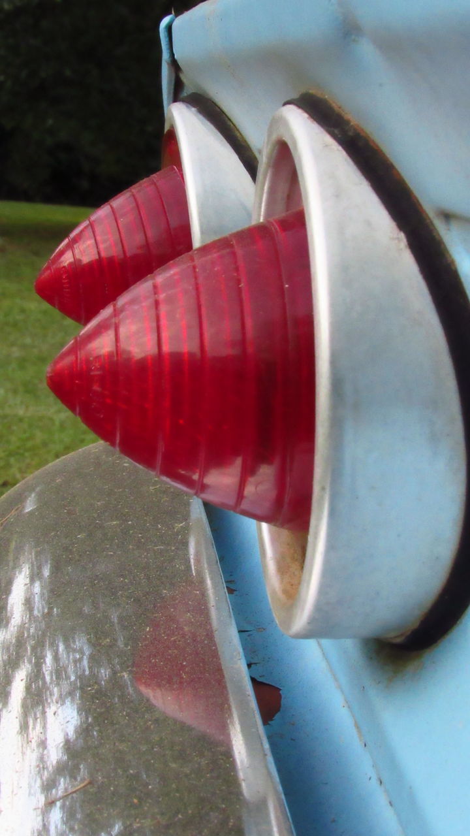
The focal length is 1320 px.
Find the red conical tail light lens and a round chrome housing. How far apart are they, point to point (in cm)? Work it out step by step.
Red conical tail light lens: at (211, 373), depth ~ 41.8 cm
Round chrome housing: at (362, 409), depth ~ 38.8 cm
Offset in the image plane ~ 4.6 cm
Depth offset = 41.8 - 38.8 = 3.0 cm
Total distance = sqrt(offset in the image plane**2 + depth offset**2) = sqrt(4.6**2 + 3.0**2) = 5.5 cm
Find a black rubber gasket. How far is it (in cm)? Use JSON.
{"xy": [224, 130], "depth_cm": 59.6}
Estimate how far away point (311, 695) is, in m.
0.51
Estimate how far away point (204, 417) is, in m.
0.42
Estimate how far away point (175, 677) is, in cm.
50.5
